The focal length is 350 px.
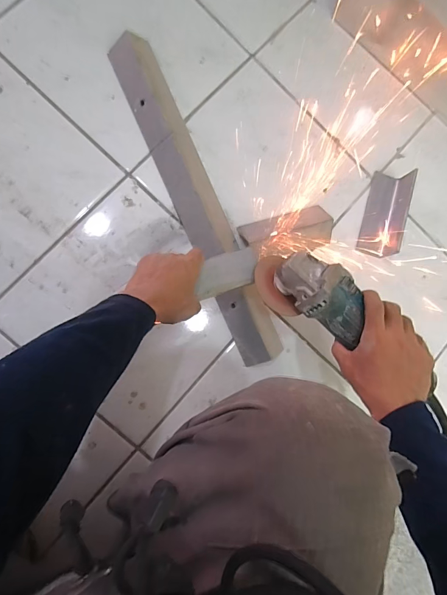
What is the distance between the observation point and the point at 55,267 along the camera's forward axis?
1.746 feet

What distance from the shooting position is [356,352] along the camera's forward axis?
0.43 metres

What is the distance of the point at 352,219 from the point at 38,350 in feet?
1.78

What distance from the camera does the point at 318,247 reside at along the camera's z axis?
1.950 ft

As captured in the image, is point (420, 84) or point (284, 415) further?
point (420, 84)

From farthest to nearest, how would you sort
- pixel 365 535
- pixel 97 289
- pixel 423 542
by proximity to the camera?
1. pixel 97 289
2. pixel 423 542
3. pixel 365 535

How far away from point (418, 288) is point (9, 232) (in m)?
0.68

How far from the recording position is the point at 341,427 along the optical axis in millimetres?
190

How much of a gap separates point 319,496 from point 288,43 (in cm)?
69.9

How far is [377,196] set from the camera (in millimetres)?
622

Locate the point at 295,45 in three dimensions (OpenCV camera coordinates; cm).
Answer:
(12.4, -43.8, 60.8)

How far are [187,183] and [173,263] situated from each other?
166mm

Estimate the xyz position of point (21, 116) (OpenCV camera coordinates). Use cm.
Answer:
(-30.6, -27.4, 53.0)

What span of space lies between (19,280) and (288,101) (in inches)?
20.69

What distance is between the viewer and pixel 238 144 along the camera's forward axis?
58.9 cm

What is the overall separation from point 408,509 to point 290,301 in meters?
0.27

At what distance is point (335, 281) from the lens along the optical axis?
424mm

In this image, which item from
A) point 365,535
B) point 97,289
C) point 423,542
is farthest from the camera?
point 97,289

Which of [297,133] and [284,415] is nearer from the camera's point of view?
[284,415]

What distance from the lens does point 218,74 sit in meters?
0.59

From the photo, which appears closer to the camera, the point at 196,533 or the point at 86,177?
the point at 196,533

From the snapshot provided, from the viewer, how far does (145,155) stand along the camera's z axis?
1.848 ft

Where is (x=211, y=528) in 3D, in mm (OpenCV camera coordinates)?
(-6, 122, 185)
